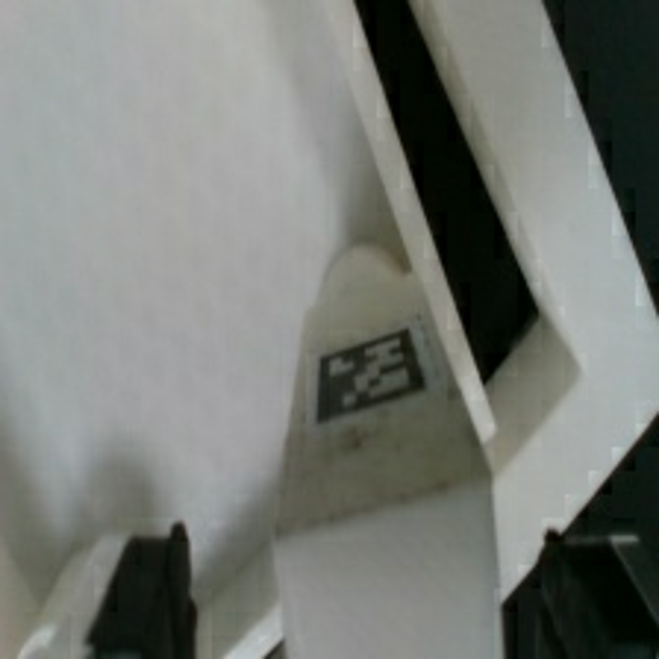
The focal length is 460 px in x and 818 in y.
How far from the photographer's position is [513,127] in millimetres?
113

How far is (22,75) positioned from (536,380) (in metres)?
0.16

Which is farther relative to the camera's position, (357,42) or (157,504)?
(157,504)

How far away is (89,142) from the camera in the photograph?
0.461 feet

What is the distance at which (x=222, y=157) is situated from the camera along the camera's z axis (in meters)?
0.14

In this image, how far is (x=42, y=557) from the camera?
16.5 centimetres

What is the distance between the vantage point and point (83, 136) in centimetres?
14.0

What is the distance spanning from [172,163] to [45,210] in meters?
0.04

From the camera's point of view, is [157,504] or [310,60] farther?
[157,504]

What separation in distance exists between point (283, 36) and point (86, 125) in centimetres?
6.1

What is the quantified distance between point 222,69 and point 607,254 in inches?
4.26

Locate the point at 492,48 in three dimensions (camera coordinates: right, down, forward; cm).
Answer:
(3.7, -3.7, 11.0)

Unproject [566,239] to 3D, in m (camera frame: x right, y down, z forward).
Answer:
(0.058, -0.012, 0.117)

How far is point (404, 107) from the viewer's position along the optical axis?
5.41 inches

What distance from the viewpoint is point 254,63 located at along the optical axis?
5.35 inches

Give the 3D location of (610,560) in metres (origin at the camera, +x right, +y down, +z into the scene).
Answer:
(0.045, 0.022, 0.076)

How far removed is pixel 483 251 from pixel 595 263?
33 millimetres

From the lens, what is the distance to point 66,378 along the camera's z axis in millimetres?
154

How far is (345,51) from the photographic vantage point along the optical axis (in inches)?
5.25

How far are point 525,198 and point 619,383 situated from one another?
1.55 inches
